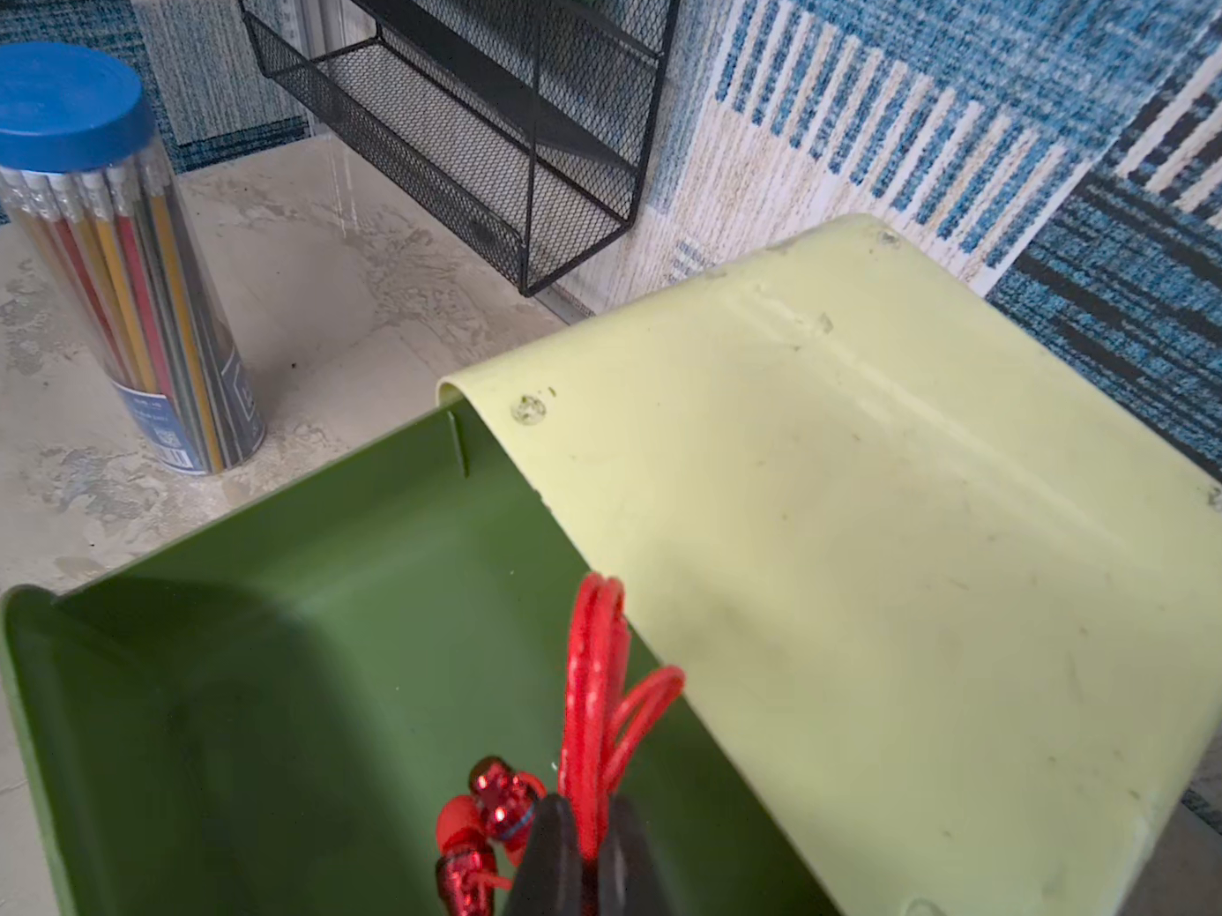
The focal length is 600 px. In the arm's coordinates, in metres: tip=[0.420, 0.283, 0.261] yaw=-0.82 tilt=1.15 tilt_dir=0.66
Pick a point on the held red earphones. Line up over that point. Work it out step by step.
Held red earphones: pixel (599, 670)
Spot straight below the gripper: (591, 835)
Error right in the image: about -0.004 m
Error up in the image: about 0.016 m
Image right, in the arm's axes = (cos(yaw), sin(yaw)) = (cos(-0.82), sin(-0.82)) = (0.682, -0.731)
Image up, in the arm's axes = (-sin(yaw), cos(yaw)) = (0.731, 0.682)
Move = error right * image right + error up * image up = -0.004 * (0.682, -0.731) + 0.016 * (0.731, 0.682) = (0.009, 0.014) m
New position = tip + move = (0.420, 0.283) + (0.009, 0.014) = (0.429, 0.297) m
Length of the move = sqrt(0.009^2 + 0.014^2) = 0.017 m
Lined up already (within 0.02 m)? 0.017 < 0.02, so yes
